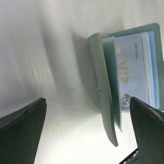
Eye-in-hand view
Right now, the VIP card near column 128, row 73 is 6 cm from the gripper tips.
